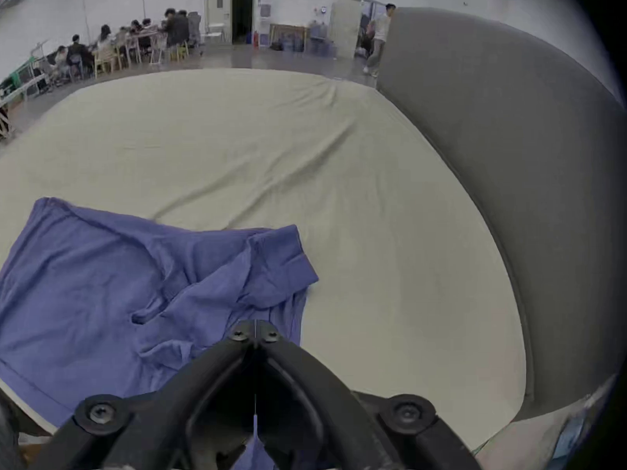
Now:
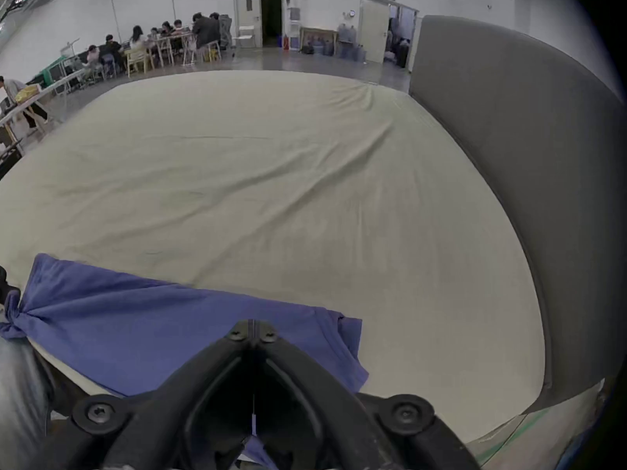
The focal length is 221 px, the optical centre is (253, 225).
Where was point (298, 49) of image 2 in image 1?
[268, 46]
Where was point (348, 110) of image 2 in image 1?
[308, 107]
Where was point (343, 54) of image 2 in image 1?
[313, 51]
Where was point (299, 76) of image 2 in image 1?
[260, 73]
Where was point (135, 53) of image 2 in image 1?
[102, 53]
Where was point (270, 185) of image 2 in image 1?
[210, 198]
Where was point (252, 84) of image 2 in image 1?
[209, 83]
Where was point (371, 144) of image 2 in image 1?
[330, 144]
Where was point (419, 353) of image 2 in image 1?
[377, 385]
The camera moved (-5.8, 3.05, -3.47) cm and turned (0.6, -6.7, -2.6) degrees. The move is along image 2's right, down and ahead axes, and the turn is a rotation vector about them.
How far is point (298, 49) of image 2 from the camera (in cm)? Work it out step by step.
Match in image 1: (268, 46)
Lens distortion: too large to triangulate
Depth ≈ 477.7 cm
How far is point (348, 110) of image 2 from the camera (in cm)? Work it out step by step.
Match in image 1: (308, 107)
Lens distortion: too large to triangulate
Depth ≈ 64.2 cm
